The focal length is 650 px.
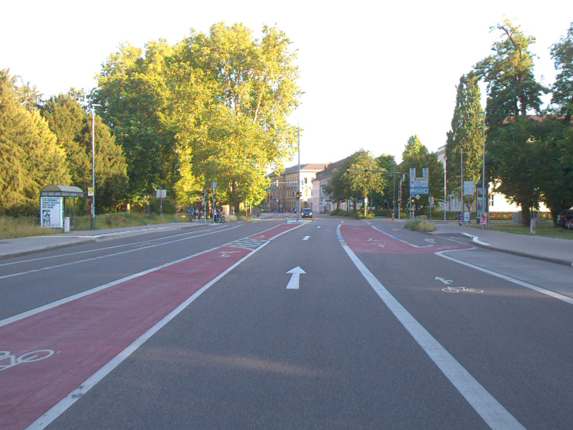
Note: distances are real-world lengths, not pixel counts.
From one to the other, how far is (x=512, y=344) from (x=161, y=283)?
759cm

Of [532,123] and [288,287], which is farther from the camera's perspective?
[532,123]

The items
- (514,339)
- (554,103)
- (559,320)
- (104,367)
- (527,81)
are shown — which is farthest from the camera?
(554,103)

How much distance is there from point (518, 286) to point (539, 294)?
3.98ft

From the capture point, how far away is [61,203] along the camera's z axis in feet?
140

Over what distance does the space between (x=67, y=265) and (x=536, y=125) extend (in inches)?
1801

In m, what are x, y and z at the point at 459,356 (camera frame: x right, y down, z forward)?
(1.79, 1.40, 6.66)

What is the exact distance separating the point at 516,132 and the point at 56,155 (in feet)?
172

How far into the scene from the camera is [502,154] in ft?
162

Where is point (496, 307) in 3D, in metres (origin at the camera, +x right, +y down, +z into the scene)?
(3.29, 1.38, 9.99)

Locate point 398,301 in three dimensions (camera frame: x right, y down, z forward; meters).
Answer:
(1.83, 1.35, 10.53)

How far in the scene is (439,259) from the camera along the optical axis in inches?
769

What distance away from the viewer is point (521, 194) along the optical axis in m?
47.5

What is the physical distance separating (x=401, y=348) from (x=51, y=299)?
657cm

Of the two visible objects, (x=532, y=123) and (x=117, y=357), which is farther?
(x=532, y=123)

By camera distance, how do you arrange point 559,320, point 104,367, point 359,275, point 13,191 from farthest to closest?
point 13,191 → point 359,275 → point 559,320 → point 104,367

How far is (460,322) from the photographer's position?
8.60 metres

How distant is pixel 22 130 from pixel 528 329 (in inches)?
2896

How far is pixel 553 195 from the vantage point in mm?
59254

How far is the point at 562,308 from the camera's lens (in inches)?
390

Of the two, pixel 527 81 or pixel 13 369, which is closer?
pixel 13 369

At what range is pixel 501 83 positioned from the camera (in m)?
59.5

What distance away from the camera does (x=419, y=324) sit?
27.7ft
